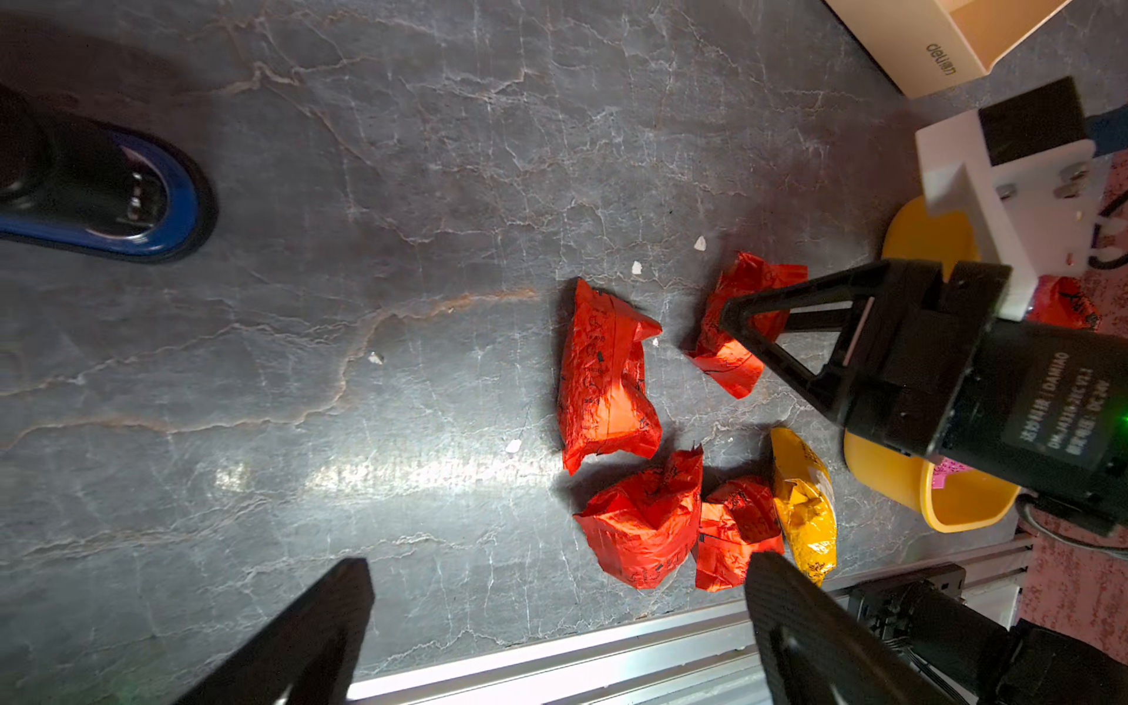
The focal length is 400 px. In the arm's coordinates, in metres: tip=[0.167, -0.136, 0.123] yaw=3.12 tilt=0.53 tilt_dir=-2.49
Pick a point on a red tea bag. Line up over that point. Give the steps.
Red tea bag: at (605, 409)
Where the gripper would land: (465, 424)
Error right in the image ≈ 0.063 m
Error up in the image ≈ 0.007 m
Image right, in the arm's axes = (cos(yaw), sin(yaw)) = (cos(3.12), sin(3.12)) = (-1.000, 0.022)
Image up, in the arm's axes = (-sin(yaw), cos(yaw)) = (-0.022, -1.000)
Move = error right · image right + error up · image up = 0.063 · (-1.000, 0.022) + 0.007 · (-0.022, -1.000) = (-0.063, -0.006) m
New position = tip + move = (0.167, -0.136) + (-0.063, -0.006) = (0.104, -0.142) m
Distance to move = √((-0.063)² + (-0.006)²) = 0.063 m
Lined up to begin with (within 0.02 m)? 0.063 ≥ 0.02, so no
